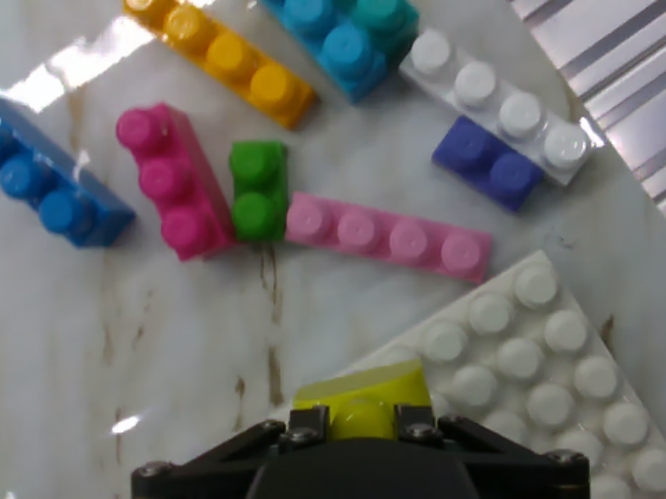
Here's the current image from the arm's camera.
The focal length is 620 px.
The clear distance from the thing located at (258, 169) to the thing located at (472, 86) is 3 in.
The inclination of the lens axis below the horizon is 83°.
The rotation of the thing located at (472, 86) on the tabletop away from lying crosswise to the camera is 35°.
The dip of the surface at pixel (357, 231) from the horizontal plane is 9°.
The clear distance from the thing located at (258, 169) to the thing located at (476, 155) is 4 in.
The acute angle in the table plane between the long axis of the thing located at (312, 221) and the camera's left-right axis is 12°.
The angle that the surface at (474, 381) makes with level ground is 12°.
